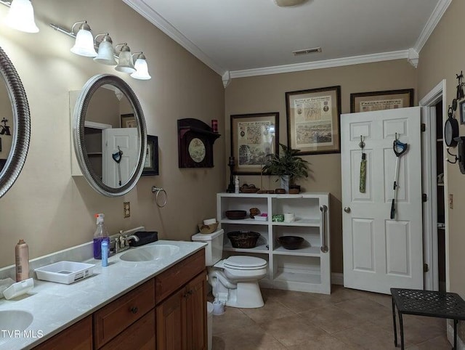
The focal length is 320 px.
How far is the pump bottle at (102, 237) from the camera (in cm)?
185.7
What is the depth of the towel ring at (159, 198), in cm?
257.6
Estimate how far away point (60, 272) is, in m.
1.512
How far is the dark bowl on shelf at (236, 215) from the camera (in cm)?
375.8
